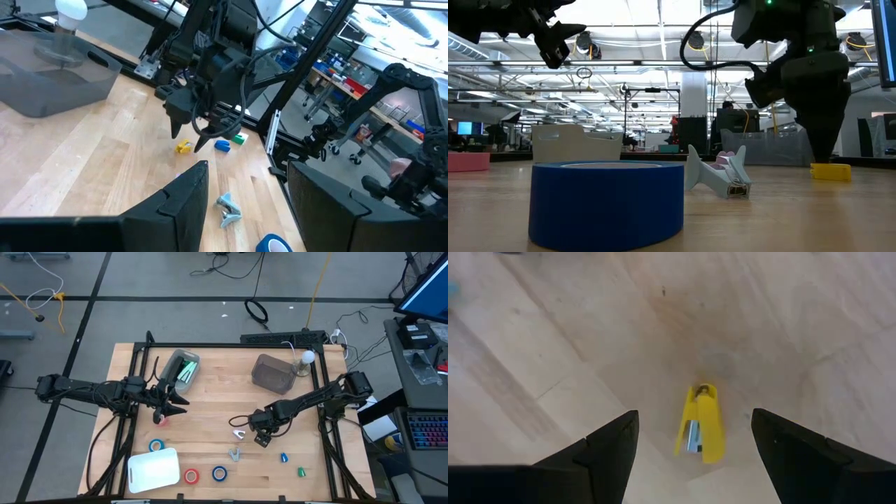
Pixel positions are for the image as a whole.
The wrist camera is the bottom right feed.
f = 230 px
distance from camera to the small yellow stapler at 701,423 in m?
0.11 m.

